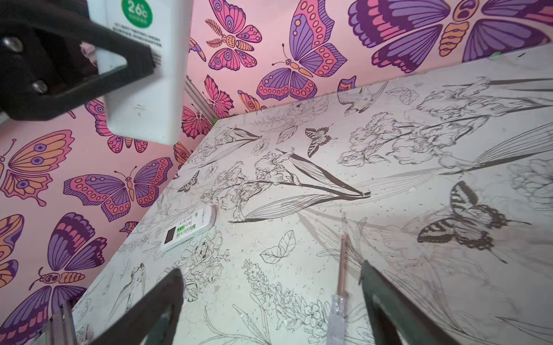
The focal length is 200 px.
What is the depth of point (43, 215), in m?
0.52
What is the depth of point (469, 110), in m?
0.29
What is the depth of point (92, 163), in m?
0.59
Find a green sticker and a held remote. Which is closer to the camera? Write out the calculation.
Green sticker: at (137, 11), depth: about 11.3 cm
Held remote: at (140, 98), depth: about 14.2 cm
Compare the depths: 11.3 < 14.2
Closer to the camera: green sticker
